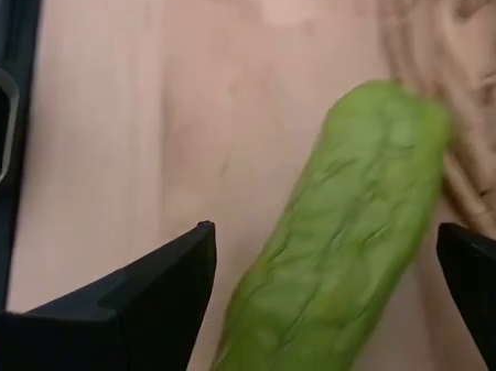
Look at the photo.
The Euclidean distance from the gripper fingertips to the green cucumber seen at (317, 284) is 0.02 meters.
